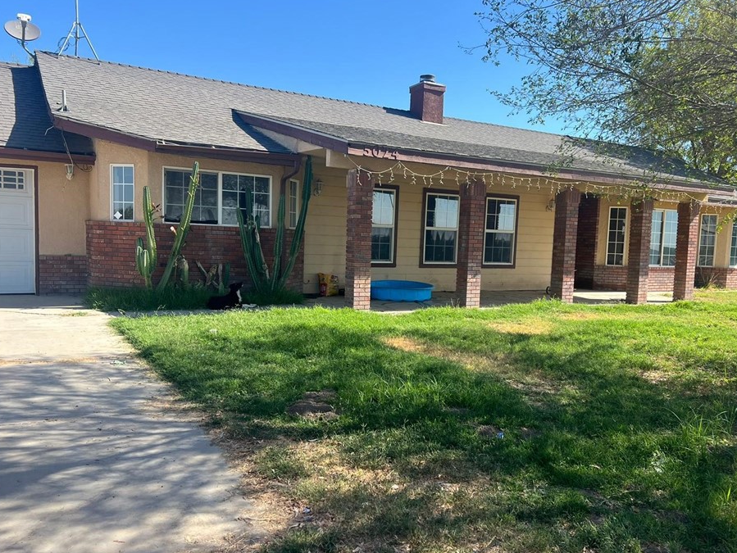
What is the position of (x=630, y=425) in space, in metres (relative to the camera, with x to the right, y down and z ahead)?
(2.10, 1.20, 4.73)

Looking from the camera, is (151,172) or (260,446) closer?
(260,446)

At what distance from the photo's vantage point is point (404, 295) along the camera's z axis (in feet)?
40.3

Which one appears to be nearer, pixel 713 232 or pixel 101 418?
pixel 101 418

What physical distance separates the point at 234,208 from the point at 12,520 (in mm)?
8670

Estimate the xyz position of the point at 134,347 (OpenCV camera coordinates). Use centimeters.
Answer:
(-278, 85, 718)

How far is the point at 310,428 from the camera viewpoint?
180 inches

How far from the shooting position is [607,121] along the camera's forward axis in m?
6.97

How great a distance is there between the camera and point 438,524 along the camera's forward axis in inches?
124

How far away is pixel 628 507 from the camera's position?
11.2 feet

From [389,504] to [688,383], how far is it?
4.26 m

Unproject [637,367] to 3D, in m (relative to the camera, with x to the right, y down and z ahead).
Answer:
(3.11, 1.05, 6.85)

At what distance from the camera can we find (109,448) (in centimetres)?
414

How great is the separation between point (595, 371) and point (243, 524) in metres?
4.62

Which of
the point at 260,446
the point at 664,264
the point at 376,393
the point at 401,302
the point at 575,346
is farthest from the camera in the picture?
the point at 664,264

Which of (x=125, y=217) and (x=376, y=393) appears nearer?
(x=376, y=393)

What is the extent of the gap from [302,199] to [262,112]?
2957 mm

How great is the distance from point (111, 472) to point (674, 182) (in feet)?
39.0

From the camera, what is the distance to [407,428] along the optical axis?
4.57m

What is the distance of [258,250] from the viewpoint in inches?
435

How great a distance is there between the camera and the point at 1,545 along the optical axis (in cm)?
291

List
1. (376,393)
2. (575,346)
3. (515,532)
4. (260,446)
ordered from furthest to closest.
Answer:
(575,346) > (376,393) > (260,446) > (515,532)

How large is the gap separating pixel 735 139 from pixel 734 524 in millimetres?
4417
